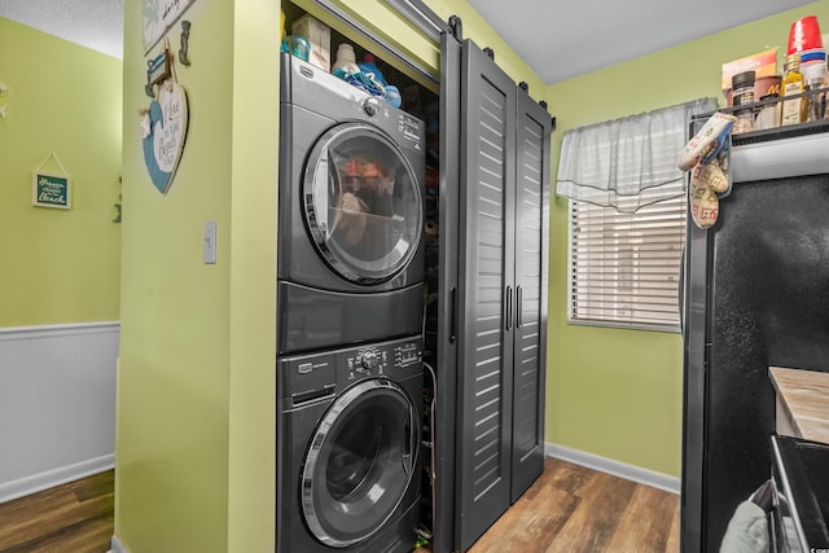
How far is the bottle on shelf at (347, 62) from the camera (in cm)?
151.9
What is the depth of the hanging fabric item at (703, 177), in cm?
122.8
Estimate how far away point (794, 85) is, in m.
1.22
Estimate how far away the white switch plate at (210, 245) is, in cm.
115.6
